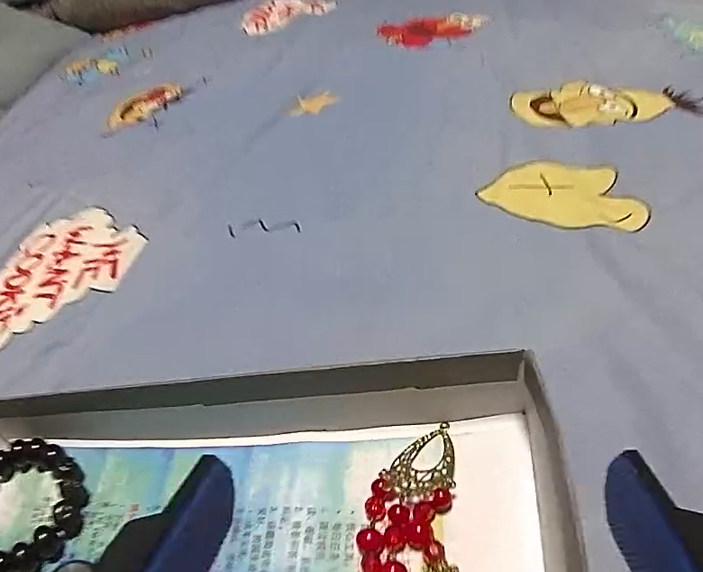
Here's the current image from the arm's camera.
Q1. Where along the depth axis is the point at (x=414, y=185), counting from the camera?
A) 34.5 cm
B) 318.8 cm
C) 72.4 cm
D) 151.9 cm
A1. A

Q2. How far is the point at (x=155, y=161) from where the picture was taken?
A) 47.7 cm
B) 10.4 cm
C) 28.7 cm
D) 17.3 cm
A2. A

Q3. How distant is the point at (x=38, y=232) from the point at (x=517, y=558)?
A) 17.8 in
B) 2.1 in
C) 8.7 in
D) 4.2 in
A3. A

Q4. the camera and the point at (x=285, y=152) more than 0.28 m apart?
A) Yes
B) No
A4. A

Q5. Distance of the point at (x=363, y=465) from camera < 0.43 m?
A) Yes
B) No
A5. A

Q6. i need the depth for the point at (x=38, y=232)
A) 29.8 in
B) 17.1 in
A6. B

